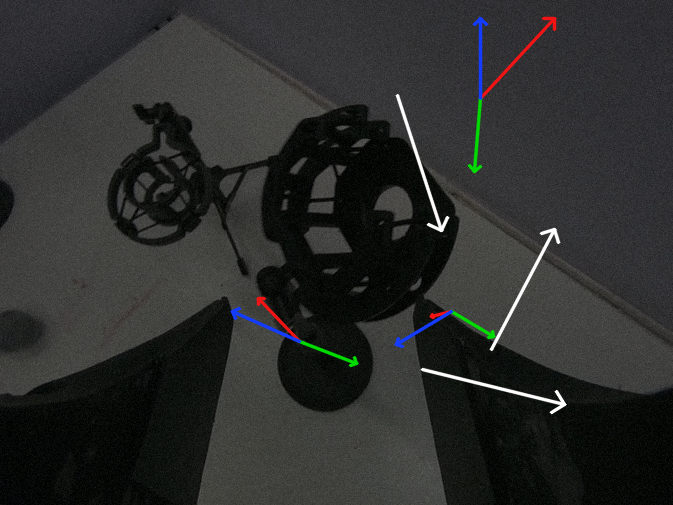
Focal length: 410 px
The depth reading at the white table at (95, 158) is 24.7 inches.
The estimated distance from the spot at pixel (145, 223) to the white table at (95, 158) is 13.0 inches.
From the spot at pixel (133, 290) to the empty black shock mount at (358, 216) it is 16.3 inches.
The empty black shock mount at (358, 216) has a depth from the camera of 9.5 inches.
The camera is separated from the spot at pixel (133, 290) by 21.1 inches.
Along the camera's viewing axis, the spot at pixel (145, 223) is 15.2 inches out.
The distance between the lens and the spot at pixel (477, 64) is 16.0 inches.
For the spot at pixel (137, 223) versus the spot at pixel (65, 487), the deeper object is the spot at pixel (137, 223).
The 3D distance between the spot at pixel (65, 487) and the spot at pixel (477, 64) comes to 17.6 inches.
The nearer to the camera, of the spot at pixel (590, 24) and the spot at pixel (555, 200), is the spot at pixel (590, 24).
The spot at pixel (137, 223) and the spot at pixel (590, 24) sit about 16.3 inches from each other.
